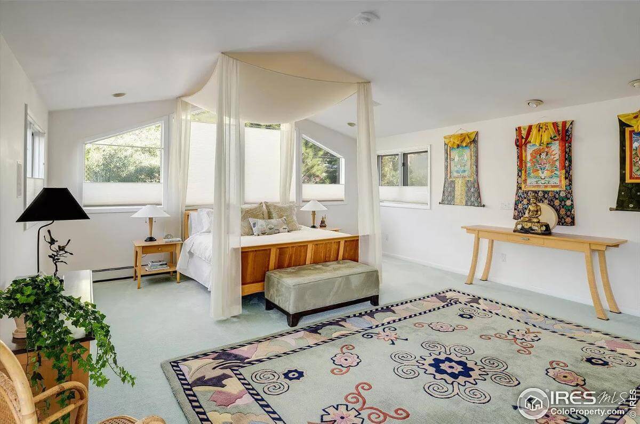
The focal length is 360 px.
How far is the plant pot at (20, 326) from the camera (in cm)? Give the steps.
Opposite edges: (21, 315), (21, 338)
Real size ≈ 10.3 cm
Apparent size = 338 - 315 = 23 px
Depth = focal length * real size / apparent size = 360 * 10.3 / 23 = 161.2 cm
